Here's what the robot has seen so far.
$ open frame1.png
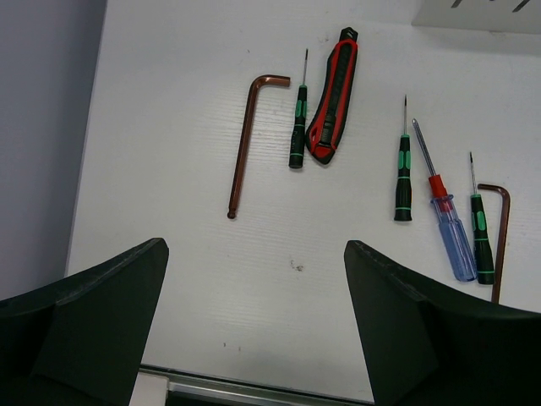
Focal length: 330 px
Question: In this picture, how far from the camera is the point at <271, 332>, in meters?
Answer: 0.380

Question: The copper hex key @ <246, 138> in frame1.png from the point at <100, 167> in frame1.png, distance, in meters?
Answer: 0.189

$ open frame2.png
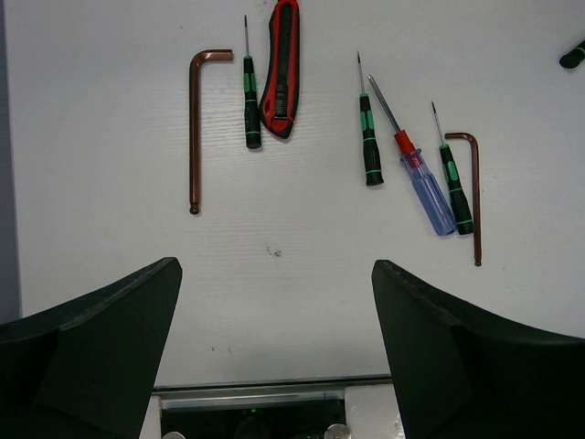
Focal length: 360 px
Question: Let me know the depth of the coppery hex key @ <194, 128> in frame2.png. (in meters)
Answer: 0.382

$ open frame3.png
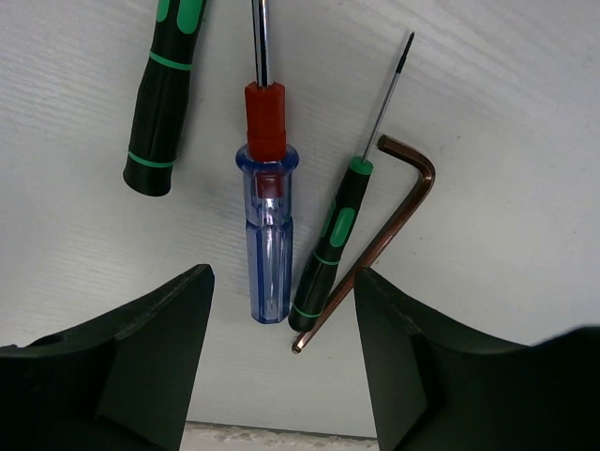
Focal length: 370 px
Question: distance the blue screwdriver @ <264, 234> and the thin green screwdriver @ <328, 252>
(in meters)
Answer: 0.035

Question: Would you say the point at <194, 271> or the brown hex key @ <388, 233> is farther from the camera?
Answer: brown hex key @ <388, 233>

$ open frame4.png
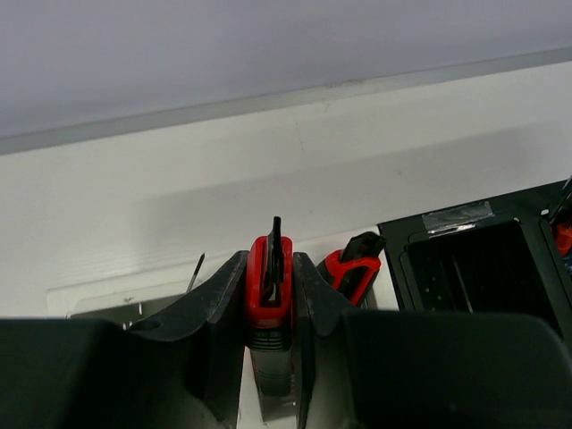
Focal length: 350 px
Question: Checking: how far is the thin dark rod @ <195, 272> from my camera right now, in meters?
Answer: 0.190

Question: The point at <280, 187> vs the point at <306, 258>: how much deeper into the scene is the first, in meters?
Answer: 0.205

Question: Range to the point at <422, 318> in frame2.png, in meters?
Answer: 0.095

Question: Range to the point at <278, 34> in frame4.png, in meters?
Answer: 0.292

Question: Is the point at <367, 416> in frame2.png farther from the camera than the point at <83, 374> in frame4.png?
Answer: Yes

